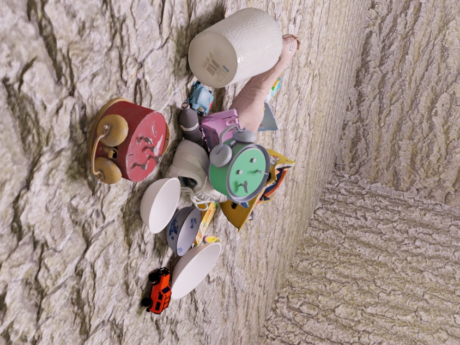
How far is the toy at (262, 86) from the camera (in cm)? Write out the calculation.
Edges: (288, 34), (241, 127)
True size ≈ 23.5 cm
Apparent size = √((288 - 241)² + (127 - 34)²) = 104 px
Focal length ≈ 500 px
Depth = focal length × true size / apparent size = 500 × 23.5 / 104 = 113.0 cm
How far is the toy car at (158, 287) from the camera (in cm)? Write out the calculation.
Edges: (165, 267), (152, 312)
True size ≈ 10.3 cm
Apparent size = √((165 - 152)² + (312 - 267)²) = 47 px
Depth = focal length × true size / apparent size = 500 × 10.3 / 47 = 109.6 cm
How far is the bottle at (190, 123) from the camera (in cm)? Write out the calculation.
Edges: (186, 101), (195, 143)
True size ≈ 8.4 cm
Apparent size = √((195 - 186)² + (143 - 101)²) = 43 px
Depth = focal length × true size / apparent size = 500 × 8.4 / 43 = 97.7 cm
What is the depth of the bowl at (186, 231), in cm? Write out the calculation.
Edges: (195, 207), (177, 255)
True size ≈ 11.3 cm
Apparent size = √((195 - 177)² + (255 - 207)²) = 51 px
Depth = focal length × true size / apparent size = 500 × 11.3 / 51 = 110.8 cm
